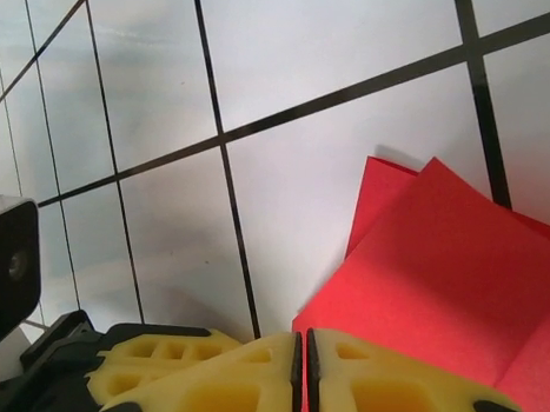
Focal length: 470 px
**Question:** Estimate depth: the spot at pixel <391, 14>. Report lengths in m. Number only.
**Answer:** 0.114

**Question:** Estimate the distance from the camera to the spot at pixel <148, 344>. Report lengths in m. Number only.
**Answer:** 0.177

**Question:** The spot at pixel <264, 71> is how far from the camera, in m? Number only.
**Answer:** 0.152

**Question:** How big is the depth gap between the spot at pixel <244, 146> and the spot at pixel <524, 39>, in m? Number only.
**Answer:** 0.075

